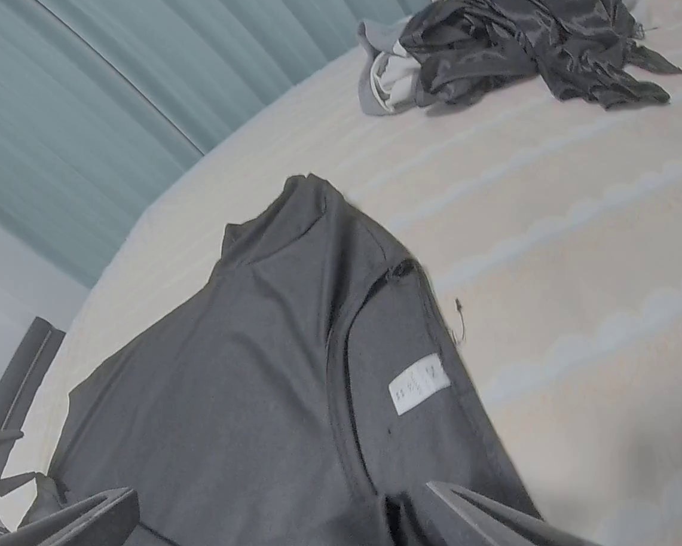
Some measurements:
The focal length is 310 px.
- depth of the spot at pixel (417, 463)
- 13.0cm
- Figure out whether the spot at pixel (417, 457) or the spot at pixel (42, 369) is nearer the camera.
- The spot at pixel (417, 457)
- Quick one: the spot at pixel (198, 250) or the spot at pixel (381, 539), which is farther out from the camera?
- The spot at pixel (198, 250)
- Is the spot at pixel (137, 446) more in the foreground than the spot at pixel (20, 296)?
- Yep
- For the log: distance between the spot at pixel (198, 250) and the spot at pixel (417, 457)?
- 47.0cm
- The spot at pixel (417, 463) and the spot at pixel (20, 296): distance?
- 274.5cm
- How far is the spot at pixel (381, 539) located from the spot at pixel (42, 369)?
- 257.2cm
